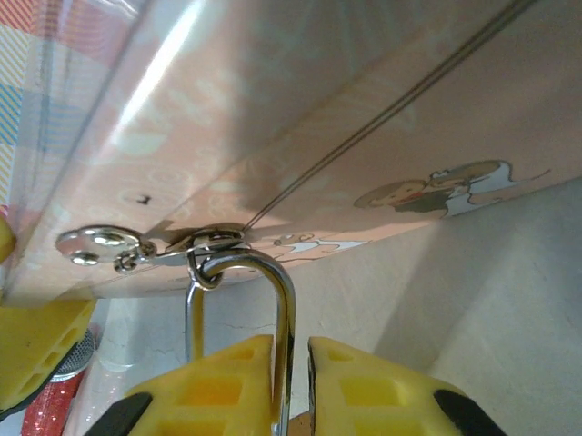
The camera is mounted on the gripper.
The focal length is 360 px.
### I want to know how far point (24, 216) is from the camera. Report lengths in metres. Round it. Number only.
0.09

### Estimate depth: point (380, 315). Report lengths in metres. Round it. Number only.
0.11

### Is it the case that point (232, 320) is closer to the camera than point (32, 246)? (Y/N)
N

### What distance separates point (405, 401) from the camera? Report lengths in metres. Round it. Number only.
0.06

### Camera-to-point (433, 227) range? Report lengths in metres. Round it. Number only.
0.10

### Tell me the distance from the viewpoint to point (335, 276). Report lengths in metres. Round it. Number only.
0.12

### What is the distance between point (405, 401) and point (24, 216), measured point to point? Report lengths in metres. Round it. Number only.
0.10

